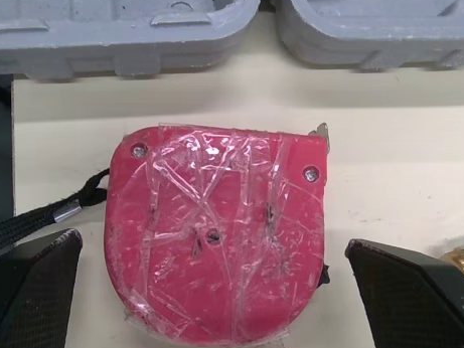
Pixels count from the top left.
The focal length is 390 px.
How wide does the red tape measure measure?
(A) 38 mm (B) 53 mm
B
